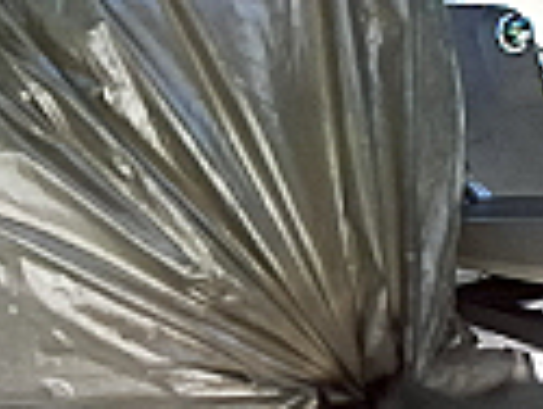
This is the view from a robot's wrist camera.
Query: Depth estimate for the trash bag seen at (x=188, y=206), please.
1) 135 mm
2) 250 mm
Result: 1
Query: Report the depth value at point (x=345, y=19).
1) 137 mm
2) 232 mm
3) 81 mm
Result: 1
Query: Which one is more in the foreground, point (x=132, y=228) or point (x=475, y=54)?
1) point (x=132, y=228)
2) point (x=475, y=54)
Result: 1
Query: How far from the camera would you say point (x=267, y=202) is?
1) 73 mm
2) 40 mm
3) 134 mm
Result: 3
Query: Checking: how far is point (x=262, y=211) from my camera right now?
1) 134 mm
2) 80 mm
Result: 1
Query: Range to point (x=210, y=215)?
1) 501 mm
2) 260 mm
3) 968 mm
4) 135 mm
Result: 4
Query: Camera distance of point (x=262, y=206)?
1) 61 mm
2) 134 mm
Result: 2
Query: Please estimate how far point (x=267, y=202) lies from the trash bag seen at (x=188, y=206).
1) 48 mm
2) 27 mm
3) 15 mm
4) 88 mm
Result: 2
